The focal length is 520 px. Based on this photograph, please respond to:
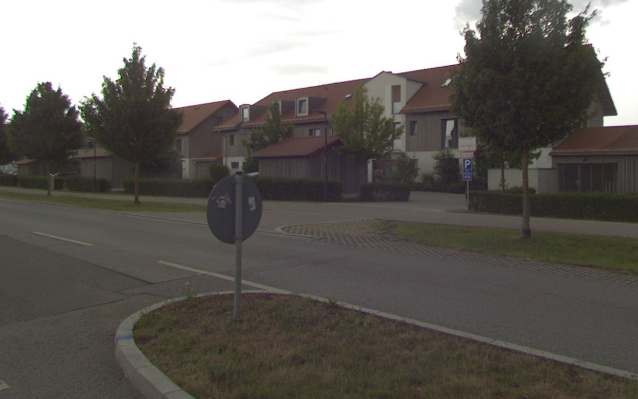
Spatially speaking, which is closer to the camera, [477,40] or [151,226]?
[477,40]

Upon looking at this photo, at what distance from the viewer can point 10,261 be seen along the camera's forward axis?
8.65 metres

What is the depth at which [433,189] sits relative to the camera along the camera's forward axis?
3585cm

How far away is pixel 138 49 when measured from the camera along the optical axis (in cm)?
2495

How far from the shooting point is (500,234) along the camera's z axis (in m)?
13.5

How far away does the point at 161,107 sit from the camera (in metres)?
24.8

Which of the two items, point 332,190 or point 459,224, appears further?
point 332,190

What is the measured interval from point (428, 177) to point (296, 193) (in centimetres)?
1614

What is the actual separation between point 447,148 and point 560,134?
89.2 ft

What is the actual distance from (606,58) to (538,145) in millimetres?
2288

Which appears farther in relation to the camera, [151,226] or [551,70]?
[151,226]

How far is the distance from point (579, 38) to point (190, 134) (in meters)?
54.6

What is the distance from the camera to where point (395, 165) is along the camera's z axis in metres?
37.7

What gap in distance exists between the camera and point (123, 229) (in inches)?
537

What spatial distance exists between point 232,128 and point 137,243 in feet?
150

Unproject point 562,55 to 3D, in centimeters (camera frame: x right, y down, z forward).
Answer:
(496, -285, 1030)

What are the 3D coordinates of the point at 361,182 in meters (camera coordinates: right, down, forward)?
(2.34, -0.88, 28.55)

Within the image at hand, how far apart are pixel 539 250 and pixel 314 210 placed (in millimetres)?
11705

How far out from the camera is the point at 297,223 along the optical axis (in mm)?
16426

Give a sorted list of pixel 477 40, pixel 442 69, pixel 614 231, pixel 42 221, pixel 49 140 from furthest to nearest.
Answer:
pixel 442 69 > pixel 49 140 > pixel 42 221 > pixel 614 231 > pixel 477 40

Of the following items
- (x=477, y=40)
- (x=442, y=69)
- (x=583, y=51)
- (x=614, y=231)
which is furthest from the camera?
(x=442, y=69)

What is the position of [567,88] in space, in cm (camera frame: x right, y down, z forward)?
(521, -224, 1062)

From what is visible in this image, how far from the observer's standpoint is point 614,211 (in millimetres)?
15962
